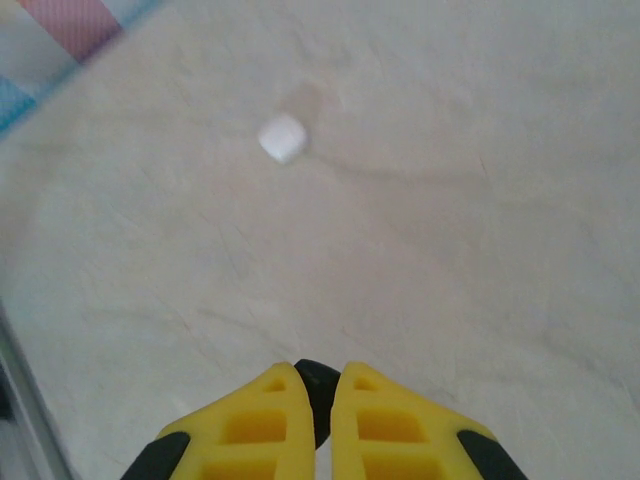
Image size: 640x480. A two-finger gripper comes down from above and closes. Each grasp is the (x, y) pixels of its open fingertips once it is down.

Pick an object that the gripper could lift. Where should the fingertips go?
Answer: [[261, 162], [308, 123]]

